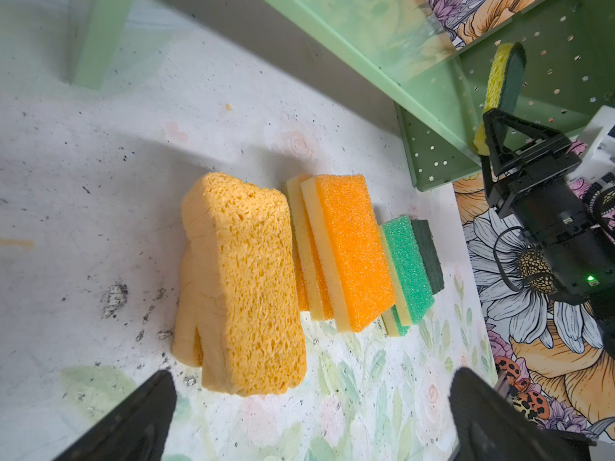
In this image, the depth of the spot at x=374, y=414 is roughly 304mm.
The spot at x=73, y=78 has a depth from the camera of 161mm.
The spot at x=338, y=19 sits 161mm from the camera.
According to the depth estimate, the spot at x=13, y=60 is 155mm from the camera.
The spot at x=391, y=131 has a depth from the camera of 513mm.
